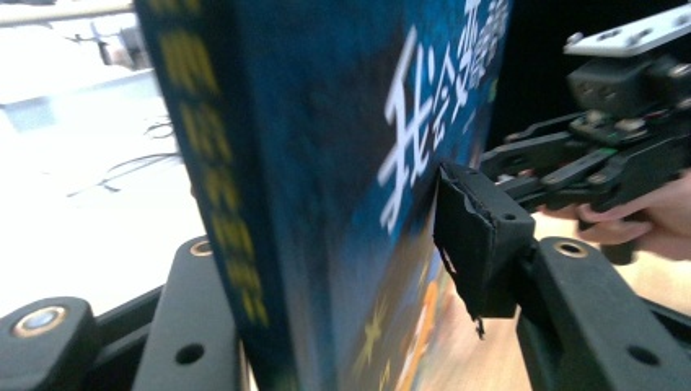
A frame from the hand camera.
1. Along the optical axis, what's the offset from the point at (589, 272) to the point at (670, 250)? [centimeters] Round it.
18 cm.
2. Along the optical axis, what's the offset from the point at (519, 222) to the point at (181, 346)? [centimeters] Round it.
-3 cm.
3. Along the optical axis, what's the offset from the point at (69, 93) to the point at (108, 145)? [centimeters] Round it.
36 cm.
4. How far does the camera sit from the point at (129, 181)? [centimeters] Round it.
154 cm.
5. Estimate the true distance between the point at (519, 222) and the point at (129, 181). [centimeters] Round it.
176 cm.
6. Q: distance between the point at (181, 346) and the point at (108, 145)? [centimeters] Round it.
223 cm.
